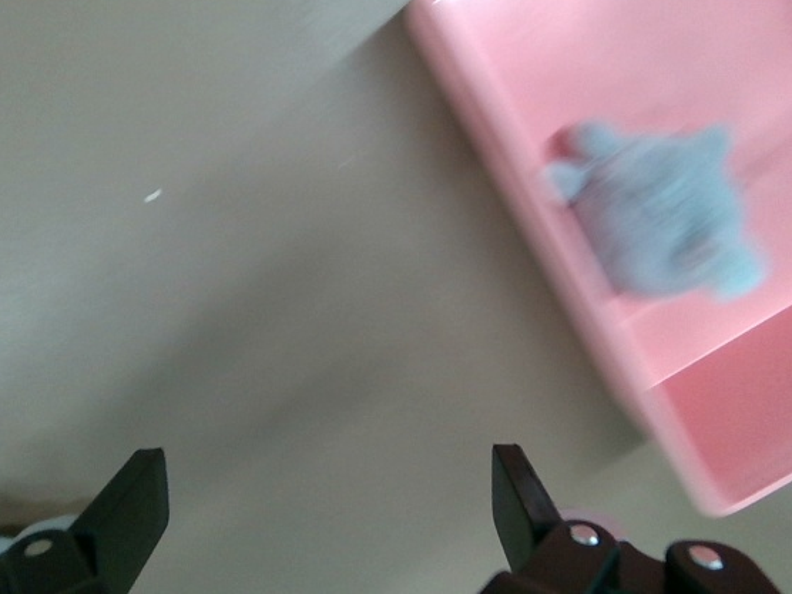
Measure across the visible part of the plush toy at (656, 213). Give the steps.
Actual span ≈ 9.8 cm
Edge pixels: (653, 295), (660, 137)
Span in pixels = sqrt((660 - 653)^2 + (295 - 137)^2) = 158 px
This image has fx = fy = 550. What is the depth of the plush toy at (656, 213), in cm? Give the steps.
Depth = focal length * actual span / span in pixels = 550 * 9.8 / 158 = 34.1 cm
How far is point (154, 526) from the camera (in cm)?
14.0
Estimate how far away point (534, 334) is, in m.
0.357
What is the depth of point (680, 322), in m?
0.368
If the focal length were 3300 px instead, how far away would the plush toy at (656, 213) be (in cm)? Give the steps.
Depth = focal length * actual span / span in pixels = 3300 * 9.8 / 158 = 204.7 cm
